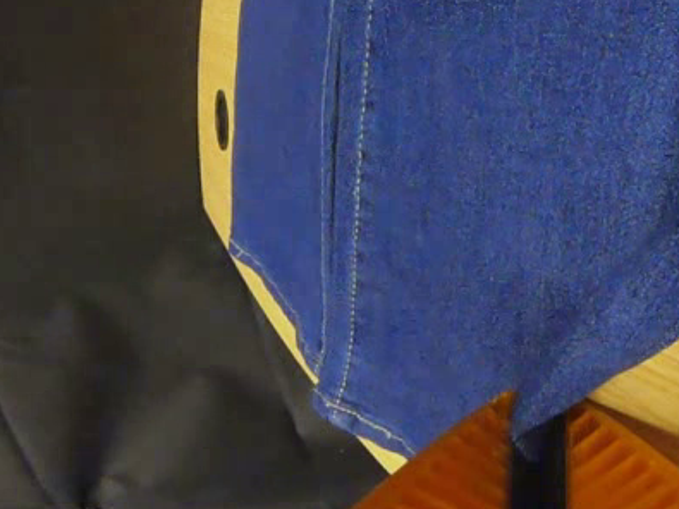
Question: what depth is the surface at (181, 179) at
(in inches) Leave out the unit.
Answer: 25.8

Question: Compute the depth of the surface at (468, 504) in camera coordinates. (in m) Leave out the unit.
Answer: 0.095

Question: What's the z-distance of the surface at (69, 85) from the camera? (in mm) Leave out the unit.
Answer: 531

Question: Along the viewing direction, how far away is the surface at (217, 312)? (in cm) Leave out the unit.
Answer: 71.1

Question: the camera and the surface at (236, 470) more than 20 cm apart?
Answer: yes

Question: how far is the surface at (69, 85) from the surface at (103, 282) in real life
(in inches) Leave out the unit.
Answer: 10.2

